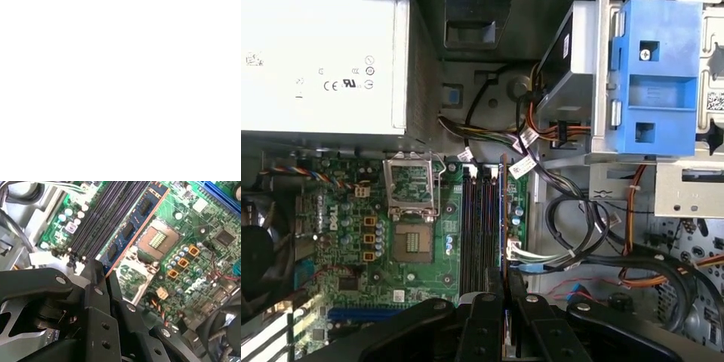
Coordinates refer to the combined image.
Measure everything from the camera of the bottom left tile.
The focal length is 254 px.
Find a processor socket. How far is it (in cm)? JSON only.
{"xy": [156, 236], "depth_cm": 30.0}
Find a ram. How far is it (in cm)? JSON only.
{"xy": [135, 217], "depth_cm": 15.7}
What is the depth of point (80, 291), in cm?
12.2
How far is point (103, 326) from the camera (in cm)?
9.3
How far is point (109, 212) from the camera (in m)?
0.282
